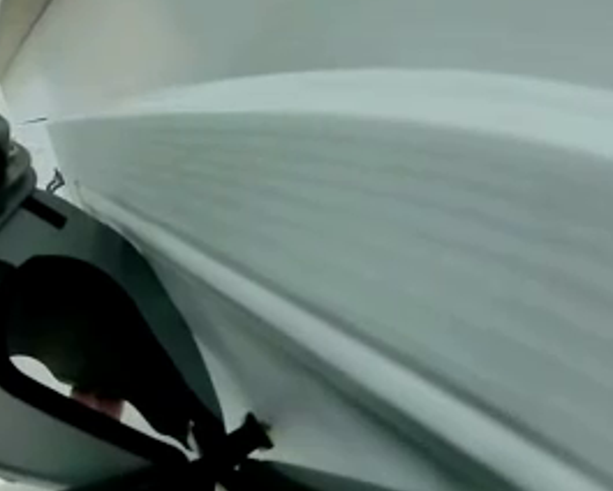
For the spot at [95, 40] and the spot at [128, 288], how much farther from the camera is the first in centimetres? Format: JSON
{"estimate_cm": 5.6}
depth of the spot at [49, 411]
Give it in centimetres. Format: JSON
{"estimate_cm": 6.7}
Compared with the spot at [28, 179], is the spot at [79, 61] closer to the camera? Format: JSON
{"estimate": false}
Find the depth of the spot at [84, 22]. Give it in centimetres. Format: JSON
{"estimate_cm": 16.7}
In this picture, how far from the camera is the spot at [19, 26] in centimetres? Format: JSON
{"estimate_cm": 22.8}
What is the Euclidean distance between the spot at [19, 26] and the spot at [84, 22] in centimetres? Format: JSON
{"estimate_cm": 15.3}
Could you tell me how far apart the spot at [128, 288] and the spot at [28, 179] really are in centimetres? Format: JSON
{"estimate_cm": 5.4}
